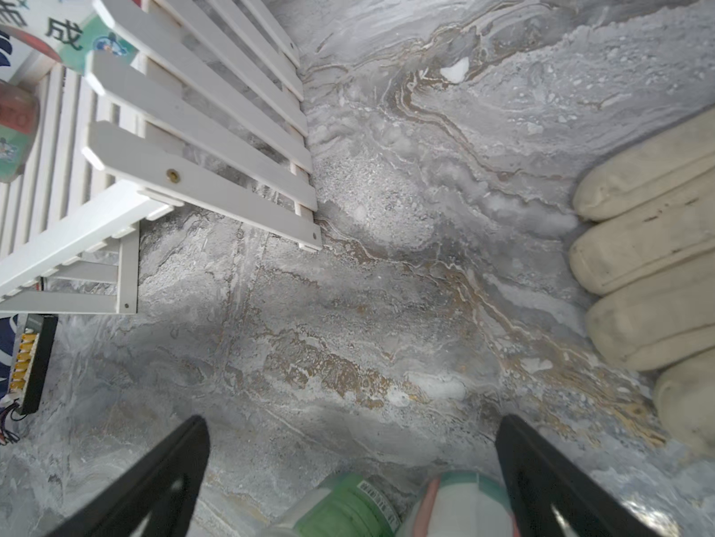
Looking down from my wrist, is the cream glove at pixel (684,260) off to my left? no
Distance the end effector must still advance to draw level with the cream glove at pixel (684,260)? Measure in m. about 0.077 m
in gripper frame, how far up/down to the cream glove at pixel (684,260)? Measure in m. 0.020 m up
